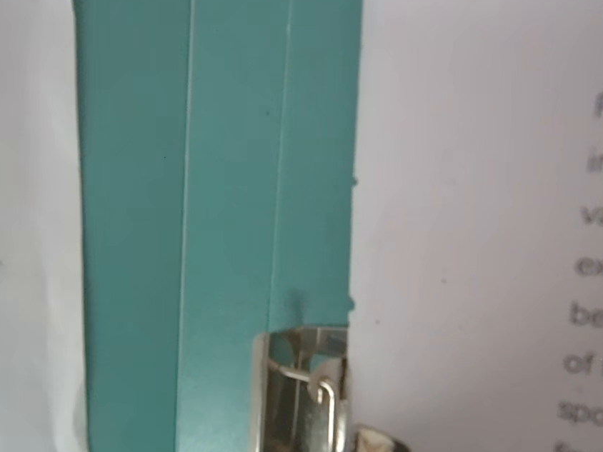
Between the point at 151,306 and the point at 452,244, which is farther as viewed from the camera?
the point at 151,306

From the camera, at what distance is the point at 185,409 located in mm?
97

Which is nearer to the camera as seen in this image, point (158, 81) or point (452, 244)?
point (452, 244)

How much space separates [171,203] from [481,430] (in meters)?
0.07

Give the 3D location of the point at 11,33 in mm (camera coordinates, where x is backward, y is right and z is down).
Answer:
(-99, -61, -37)

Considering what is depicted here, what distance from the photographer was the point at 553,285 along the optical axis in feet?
0.24

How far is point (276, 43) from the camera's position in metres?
0.09

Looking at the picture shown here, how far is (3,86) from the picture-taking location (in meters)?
0.10

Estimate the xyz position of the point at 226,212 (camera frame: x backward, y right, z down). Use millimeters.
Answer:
(-93, -15, -2)

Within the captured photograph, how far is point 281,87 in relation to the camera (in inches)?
3.52

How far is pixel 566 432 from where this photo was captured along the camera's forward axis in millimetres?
70

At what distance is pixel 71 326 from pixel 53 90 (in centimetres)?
4.8

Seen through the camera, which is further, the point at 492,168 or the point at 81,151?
the point at 81,151

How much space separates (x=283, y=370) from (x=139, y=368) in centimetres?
3.5

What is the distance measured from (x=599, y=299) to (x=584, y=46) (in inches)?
1.30

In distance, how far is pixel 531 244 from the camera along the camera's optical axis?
2.88 inches

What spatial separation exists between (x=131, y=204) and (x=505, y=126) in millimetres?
69

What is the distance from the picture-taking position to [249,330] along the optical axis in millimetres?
93

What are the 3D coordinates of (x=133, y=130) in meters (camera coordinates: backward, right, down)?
(-0.098, -0.035, -0.018)

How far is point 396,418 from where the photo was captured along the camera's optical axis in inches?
3.12
